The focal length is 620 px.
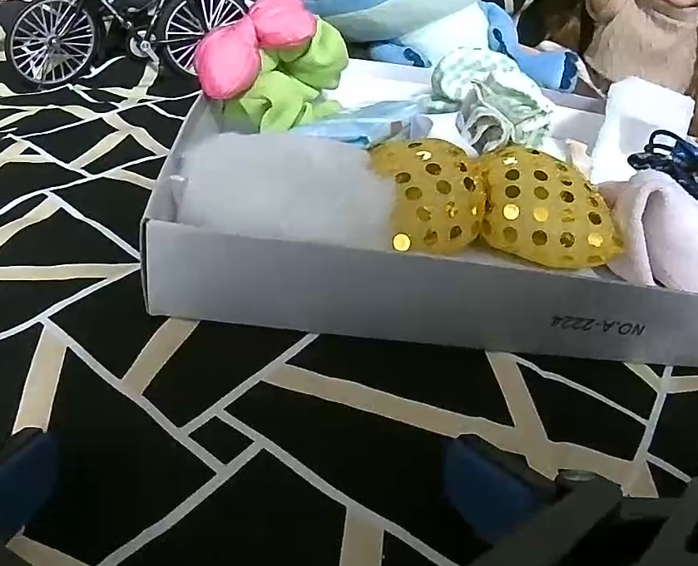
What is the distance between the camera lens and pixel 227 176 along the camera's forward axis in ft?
0.657

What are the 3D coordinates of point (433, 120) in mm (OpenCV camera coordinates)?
(41, -75, 281)

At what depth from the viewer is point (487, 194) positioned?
0.244 m

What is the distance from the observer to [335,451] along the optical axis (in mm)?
163

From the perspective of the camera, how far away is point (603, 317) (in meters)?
0.198

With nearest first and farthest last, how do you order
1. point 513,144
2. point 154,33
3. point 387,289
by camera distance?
point 387,289
point 513,144
point 154,33

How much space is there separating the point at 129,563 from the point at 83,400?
0.178ft

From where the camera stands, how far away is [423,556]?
0.459 feet

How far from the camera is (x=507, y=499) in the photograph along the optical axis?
0.370 ft

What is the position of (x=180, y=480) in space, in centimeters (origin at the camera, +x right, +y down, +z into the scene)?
(-4.1, 5.0, 14.6)

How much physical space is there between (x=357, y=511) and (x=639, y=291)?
0.118 metres

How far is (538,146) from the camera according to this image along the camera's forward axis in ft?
0.916

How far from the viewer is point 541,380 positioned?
0.198 metres

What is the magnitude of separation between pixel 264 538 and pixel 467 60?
0.263m

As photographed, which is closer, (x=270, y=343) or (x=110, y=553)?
(x=110, y=553)

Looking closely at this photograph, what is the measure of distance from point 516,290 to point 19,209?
197 mm

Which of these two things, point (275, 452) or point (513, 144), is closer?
point (275, 452)

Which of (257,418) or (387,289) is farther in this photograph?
(387,289)

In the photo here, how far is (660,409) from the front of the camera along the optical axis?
193 mm

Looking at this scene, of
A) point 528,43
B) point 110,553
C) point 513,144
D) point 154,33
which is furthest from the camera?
point 528,43

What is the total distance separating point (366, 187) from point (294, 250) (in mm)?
48

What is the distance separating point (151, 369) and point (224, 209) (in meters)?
0.055

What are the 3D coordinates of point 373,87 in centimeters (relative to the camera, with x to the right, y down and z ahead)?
(1.7, -12.0, 36.9)
